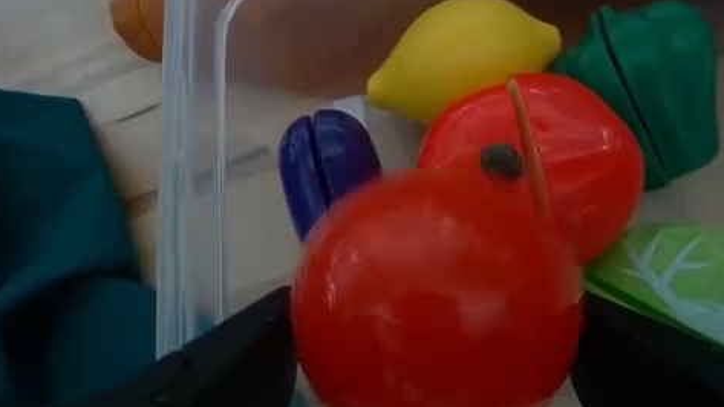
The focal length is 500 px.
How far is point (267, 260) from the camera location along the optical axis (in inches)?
7.29

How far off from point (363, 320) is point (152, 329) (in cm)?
12.2

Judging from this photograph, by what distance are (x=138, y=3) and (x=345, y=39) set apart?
0.289 ft

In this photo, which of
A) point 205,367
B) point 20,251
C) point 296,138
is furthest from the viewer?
point 20,251

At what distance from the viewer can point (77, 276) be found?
17.4 cm

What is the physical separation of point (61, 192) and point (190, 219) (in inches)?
4.13

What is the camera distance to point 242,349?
0.247 ft

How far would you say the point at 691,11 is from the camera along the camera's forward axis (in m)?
0.13

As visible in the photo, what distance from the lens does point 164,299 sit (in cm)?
11.3

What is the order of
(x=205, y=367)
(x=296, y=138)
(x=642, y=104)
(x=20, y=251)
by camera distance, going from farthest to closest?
1. (x=20, y=251)
2. (x=296, y=138)
3. (x=642, y=104)
4. (x=205, y=367)

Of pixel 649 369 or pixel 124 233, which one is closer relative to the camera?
pixel 649 369

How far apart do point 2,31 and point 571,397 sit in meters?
0.29

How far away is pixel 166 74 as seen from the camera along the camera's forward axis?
132 millimetres

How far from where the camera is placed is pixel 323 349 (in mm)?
79

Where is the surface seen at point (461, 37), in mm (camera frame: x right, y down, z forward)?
(30, -50, 149)

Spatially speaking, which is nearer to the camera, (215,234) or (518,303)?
(518,303)

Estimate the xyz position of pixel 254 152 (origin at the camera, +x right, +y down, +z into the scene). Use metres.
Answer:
(-0.042, -0.020, 0.201)

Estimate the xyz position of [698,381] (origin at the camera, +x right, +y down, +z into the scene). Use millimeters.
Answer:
(45, 24, 62)

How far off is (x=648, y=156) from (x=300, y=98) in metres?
0.13

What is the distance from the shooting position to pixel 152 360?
0.17 metres

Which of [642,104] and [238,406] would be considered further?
[642,104]

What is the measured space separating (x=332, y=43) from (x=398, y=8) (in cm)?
2.7

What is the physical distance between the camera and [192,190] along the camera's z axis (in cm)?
12.2
